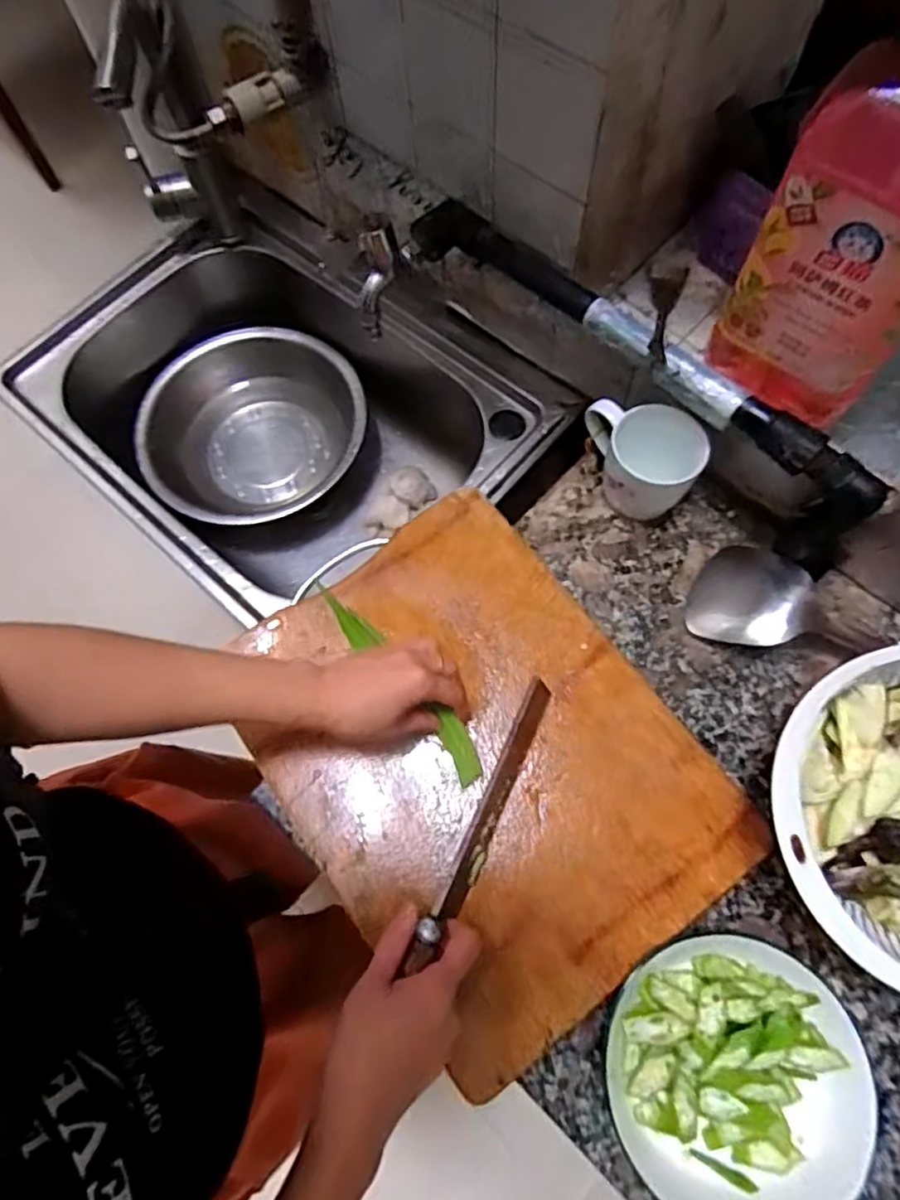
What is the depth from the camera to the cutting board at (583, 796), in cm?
53.9
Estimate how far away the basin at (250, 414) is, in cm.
85.7
